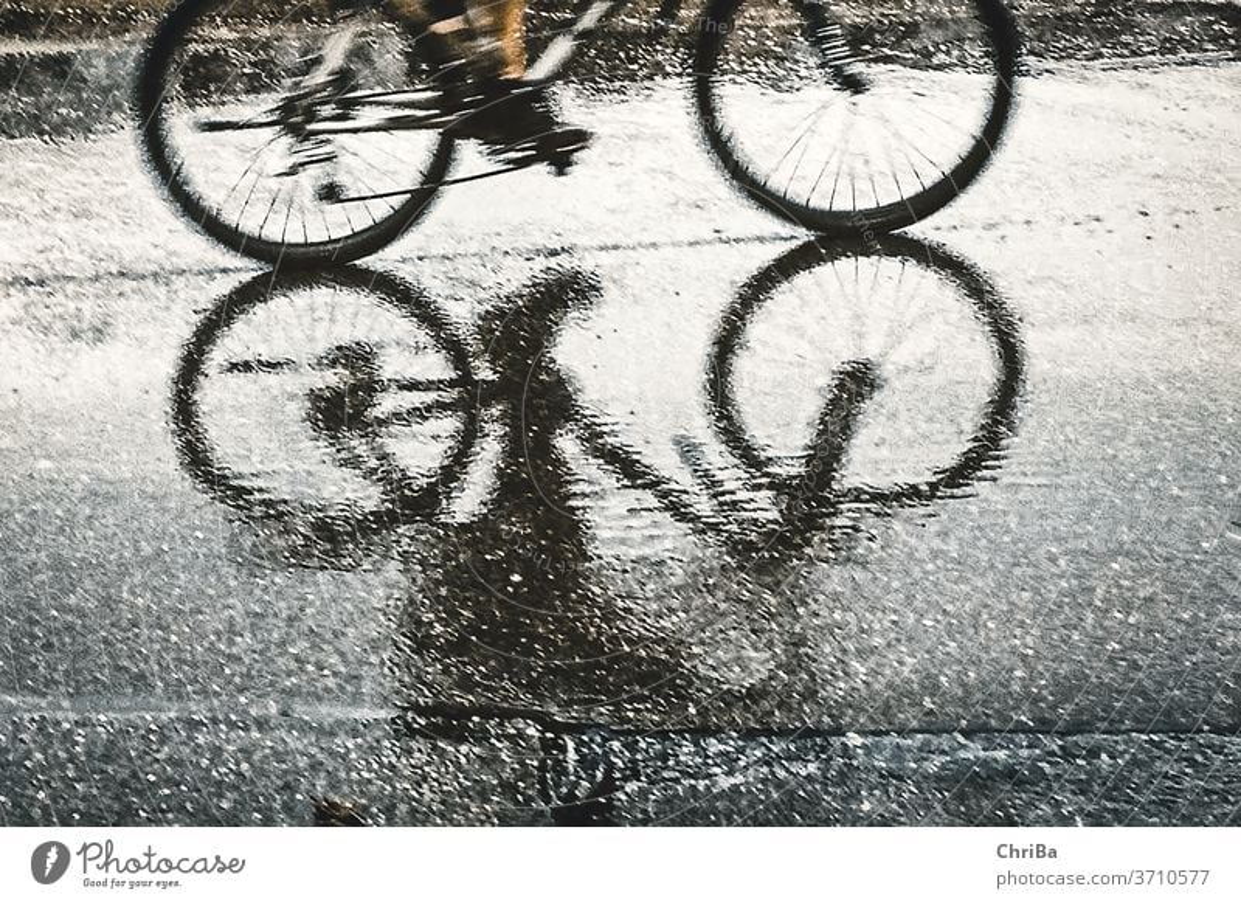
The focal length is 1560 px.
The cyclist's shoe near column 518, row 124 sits 324.8 centimetres from the camera.
